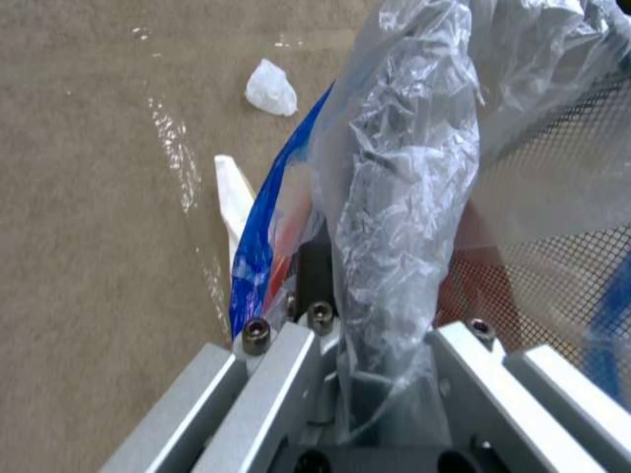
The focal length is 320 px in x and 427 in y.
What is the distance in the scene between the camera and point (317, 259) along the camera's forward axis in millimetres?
117

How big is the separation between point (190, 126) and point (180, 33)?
15.6cm

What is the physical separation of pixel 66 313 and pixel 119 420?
4.50 inches

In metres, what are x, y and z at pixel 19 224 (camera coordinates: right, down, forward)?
(-0.361, -0.010, 0.387)

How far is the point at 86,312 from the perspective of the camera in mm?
386

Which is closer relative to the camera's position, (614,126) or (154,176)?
(614,126)

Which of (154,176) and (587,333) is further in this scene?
(154,176)

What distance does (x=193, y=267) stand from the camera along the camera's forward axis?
455 mm

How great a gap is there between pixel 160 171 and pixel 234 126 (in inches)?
5.59

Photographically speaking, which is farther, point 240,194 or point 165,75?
point 165,75

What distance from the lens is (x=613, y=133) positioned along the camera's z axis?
0.154 m

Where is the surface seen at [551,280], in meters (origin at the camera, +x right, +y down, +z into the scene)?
(0.153, 0.022, 0.207)

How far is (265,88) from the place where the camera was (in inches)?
23.03

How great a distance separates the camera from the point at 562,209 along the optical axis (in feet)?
0.606

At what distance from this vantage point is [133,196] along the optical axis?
45.2cm

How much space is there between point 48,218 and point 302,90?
0.453 meters

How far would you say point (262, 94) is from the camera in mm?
583
